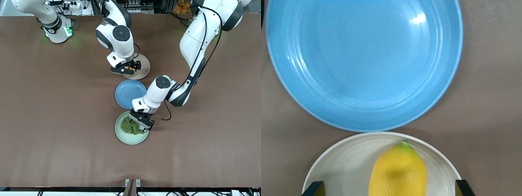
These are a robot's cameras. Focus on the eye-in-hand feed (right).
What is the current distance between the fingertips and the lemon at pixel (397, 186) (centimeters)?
5.5 centimetres.
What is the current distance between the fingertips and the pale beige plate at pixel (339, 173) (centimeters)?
13.2 centimetres.
